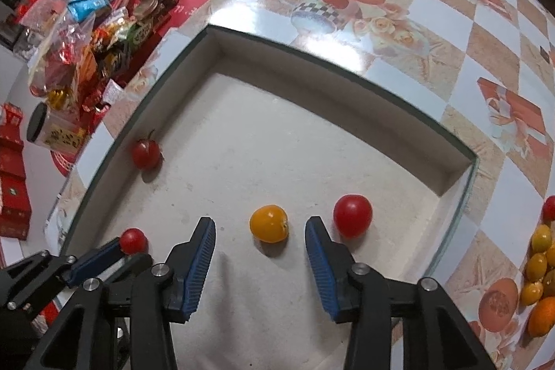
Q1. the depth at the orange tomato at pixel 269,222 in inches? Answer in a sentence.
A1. The distance from the camera to the orange tomato at pixel 269,222 comes out to 5.0 inches.

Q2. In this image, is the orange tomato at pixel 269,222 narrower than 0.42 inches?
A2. nope

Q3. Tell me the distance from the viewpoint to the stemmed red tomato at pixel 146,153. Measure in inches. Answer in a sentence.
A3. The depth of the stemmed red tomato at pixel 146,153 is 6.5 inches.

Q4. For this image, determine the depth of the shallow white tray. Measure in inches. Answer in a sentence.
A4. The depth of the shallow white tray is 5.8 inches.

